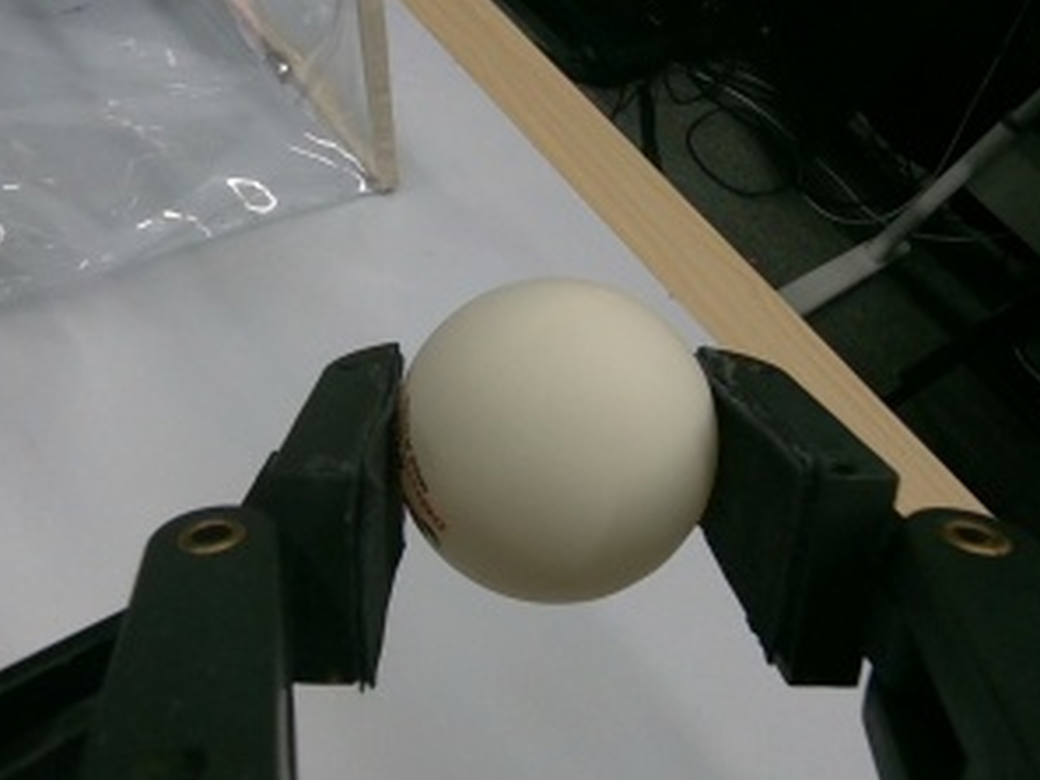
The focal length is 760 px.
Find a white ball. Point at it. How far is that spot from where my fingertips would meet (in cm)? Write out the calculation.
Where the fingertips would meet: pixel (545, 407), depth ≈ 11.2 cm
White ball: pixel (555, 407), depth ≈ 8.3 cm
Forward = object depth - fingertip depth = 8.3 - 11.2 = -2.9 cm
Right of the fingertips ≈ -0.1 cm
Down from the fingertips ≈ -0.2 cm
Distance = √(forward² + right² + down²) = √((-2.9)² + (-0.1)² + (-0.2)²) = 2.9 cm
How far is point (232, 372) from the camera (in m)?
0.302
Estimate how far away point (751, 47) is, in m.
1.867
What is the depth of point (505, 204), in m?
0.406
